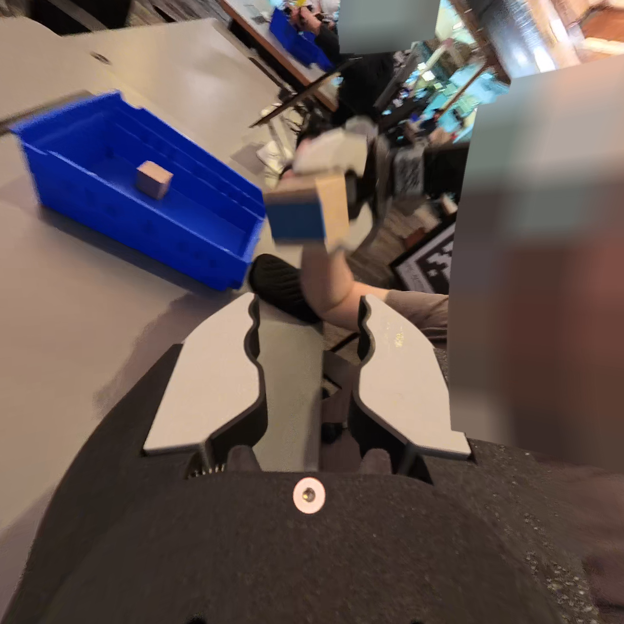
nearer item, pixel [385, 226] vs the single cube @ [153, 182]:
The single cube @ [153, 182].
shallower of pixel [423, 71] and pixel [368, 548]:
Pixel [368, 548].
lens-to-pixel [363, 190] distance:
0.24 metres.
pixel [619, 39] distance from viewpoint:
3.54 metres.
pixel [245, 164] distance to camera:
0.80 metres.
depth reading for pixel [198, 453]:
0.06 metres.
